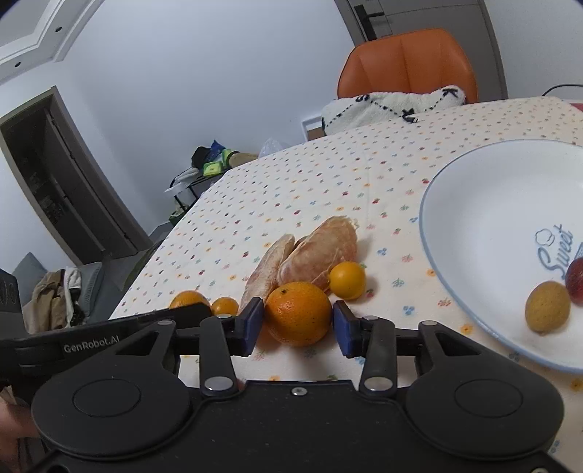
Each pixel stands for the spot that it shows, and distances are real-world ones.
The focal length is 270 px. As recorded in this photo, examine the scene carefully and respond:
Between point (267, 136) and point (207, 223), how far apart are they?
1513 millimetres

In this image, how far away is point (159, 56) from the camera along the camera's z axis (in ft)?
4.681

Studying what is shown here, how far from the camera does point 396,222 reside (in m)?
0.218

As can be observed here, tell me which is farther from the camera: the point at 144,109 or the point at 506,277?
the point at 144,109

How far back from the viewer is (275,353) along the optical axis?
16.7 centimetres

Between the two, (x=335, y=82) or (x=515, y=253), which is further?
(x=335, y=82)

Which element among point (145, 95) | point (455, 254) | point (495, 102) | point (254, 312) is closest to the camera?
point (254, 312)

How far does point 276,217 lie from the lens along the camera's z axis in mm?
307

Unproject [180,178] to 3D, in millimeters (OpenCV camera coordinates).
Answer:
(-877, -459, 1841)

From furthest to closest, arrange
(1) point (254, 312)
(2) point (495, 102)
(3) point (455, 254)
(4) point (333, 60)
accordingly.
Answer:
1. (4) point (333, 60)
2. (2) point (495, 102)
3. (3) point (455, 254)
4. (1) point (254, 312)

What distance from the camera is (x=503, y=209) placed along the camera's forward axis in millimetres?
162

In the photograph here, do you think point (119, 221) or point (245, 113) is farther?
point (119, 221)

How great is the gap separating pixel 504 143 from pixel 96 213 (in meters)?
3.140

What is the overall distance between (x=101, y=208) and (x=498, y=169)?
2986 millimetres

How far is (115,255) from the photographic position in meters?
2.716

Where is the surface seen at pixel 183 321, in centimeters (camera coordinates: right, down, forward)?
(-6.4, 4.5, 13.5)

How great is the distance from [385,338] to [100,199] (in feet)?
9.687

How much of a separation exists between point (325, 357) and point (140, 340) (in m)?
0.108

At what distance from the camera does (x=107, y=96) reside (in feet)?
5.476

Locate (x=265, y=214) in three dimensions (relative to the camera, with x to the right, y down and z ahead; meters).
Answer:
(-0.042, -0.031, 0.325)

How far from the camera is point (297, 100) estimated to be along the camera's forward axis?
1.536m

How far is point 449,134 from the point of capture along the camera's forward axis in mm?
304

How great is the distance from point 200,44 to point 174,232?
1.646m
